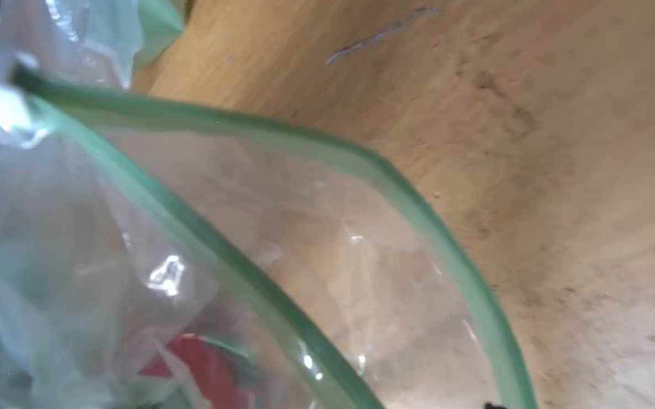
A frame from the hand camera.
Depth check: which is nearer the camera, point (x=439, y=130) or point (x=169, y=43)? Point (x=439, y=130)
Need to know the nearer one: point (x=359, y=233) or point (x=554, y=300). Point (x=554, y=300)
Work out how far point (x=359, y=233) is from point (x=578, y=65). 12.2 cm
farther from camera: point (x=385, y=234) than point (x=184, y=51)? No
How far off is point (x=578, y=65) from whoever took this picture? 15.9 cm
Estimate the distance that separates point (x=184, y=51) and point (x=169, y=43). 1.3 cm
